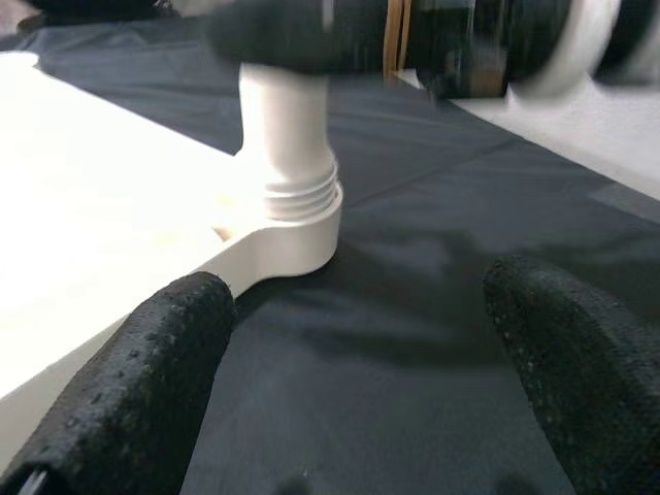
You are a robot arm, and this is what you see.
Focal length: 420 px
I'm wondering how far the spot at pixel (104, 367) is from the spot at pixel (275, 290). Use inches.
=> 6.2 inches
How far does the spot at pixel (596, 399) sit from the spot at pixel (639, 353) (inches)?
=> 0.4 inches
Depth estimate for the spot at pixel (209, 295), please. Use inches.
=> 3.5 inches
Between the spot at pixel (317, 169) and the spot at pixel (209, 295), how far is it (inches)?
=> 5.1 inches
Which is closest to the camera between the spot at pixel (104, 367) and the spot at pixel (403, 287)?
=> The spot at pixel (104, 367)
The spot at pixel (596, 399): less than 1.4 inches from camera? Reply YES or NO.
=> NO
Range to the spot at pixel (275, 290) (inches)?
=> 8.7 inches
